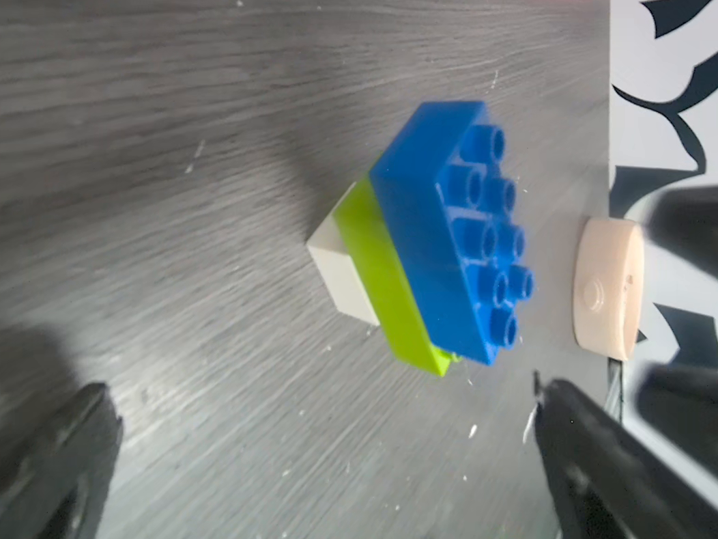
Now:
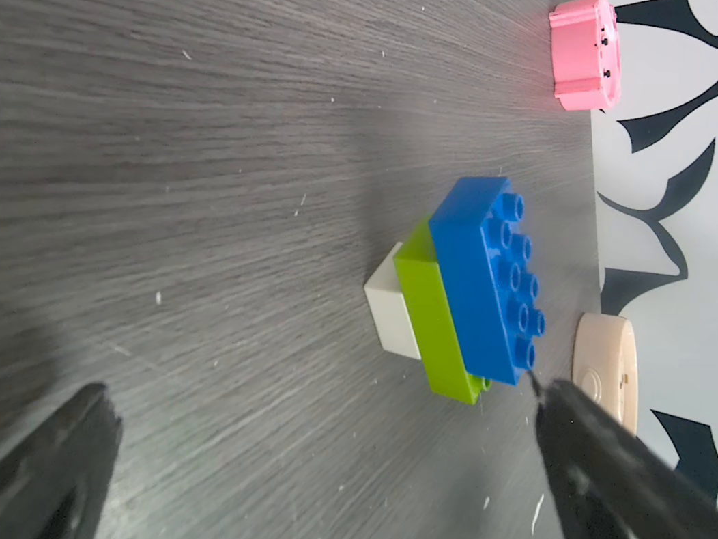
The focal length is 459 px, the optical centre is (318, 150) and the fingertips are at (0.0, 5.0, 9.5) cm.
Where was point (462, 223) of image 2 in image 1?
[414, 176]
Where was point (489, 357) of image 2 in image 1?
[457, 334]
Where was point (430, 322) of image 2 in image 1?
[385, 290]
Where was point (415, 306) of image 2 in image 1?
[366, 271]
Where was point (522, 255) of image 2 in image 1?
[501, 207]
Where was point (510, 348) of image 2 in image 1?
[482, 325]
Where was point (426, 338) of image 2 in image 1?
[383, 306]
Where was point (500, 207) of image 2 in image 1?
[471, 146]
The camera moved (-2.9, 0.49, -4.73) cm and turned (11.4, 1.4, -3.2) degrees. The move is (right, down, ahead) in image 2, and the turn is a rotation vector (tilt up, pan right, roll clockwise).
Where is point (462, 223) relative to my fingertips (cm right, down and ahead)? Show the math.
Match in image 1: (414, 176)
Lens distortion: small
Without the rotation = (414, 176) rotated by (-11.4, -1.4, 3.2) degrees = (401, 275)
Parallax in x = 401 - 462 = -61 px
Pixels from centre = 401 - 318 = 83 px
Depth = (focal length · move right - pixels from centre · move ahead) / parallax = (459 · (-2.9) - 83 · (-4.73)) / (-61) = (-1331.1 - (-392.59)) / (-61) = -938.51 / (-61) = 15.4 cm
Right of the camera ≈ 4.8 cm
Down from the camera ≈ 2.3 cm
Offset = (right, down, depth) - fingertips = (4.8, 2.3, 15.4) - (0.0, 5.0, 9.5) = (4.8, -2.7, 5.9) cm
Is that point where the fingertips would close? no
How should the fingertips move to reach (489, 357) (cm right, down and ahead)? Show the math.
Match in image 1: (457, 334)
Lens distortion: small
Without the rotation = (457, 334) rotated by (-11.4, -1.4, 3.2) degrees = (445, 457)
Parallax in y = 457 - 357 = 100 px
Pixels from centre = 457 - 150 = 307 px
Depth = (focal length · move down - pixels from centre · move ahead) / parallax = (459 · 0.49 - 307 · (-4.73)) / 100 = (224.91 - (-1452.11)) / 100 = 1677.02 / 100 = 16.8 cm
Right of the camera ≈ 6.3 cm
Down from the camera ≈ 7.1 cm
Offset = (right, down, depth) - fingertips = (6.3, 7.1, 16.8) - (0.0, 5.0, 9.5) = (6.3, 2.1, 7.3) cm
Is that point where the fingertips would close? no
